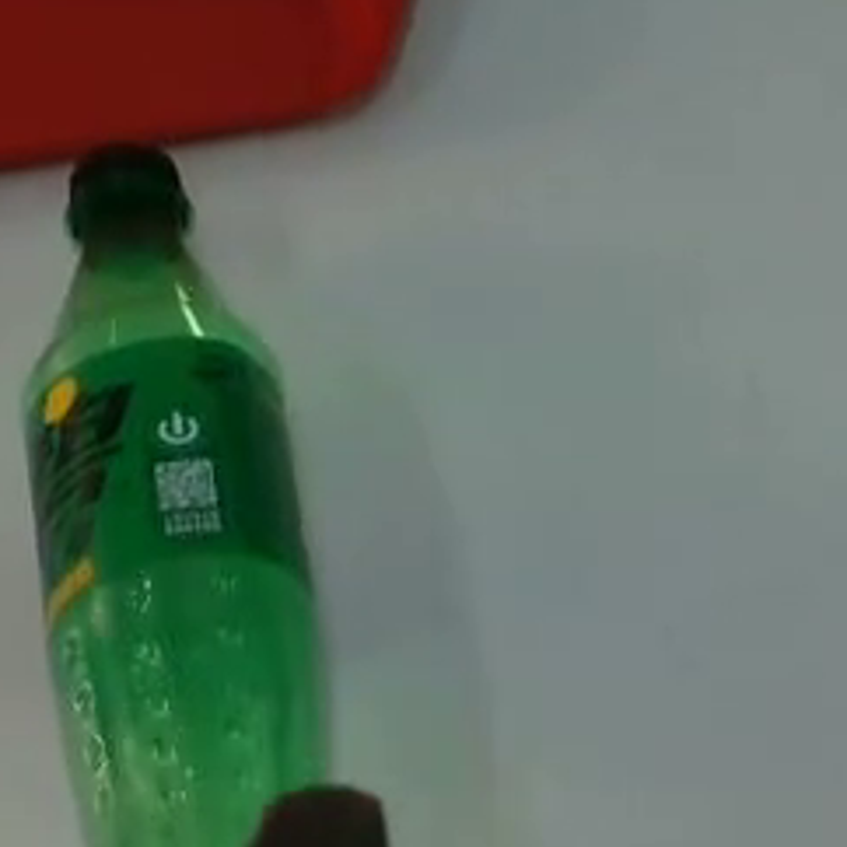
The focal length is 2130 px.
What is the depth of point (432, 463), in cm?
52.4
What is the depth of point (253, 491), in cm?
45.3
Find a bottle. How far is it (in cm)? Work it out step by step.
Position in the image: (180, 603)
Opposite edges: (45, 604), (311, 585)
Size in pixels = sqrt((311 - 45)^2 + (604 - 585)^2) = 267 px
True size: about 5.5 cm
Distance from the camera = focal length * true size / size in pixels = 2130 * 5.5 / 267 = 43.9 cm
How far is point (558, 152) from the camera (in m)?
0.590
